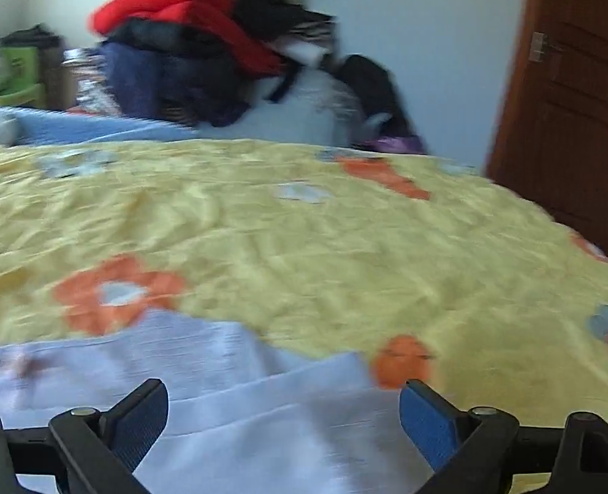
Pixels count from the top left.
dist the pale lilac cotton garment at (229, 452) to the spot at pixel (193, 363)? Round it. 7 cm
Tell me the distance between the camera and the pale lilac cotton garment at (229, 452). Round it. 21 cm
Quick one: depth of the spot at pixel (210, 297)? Round it. 33 cm
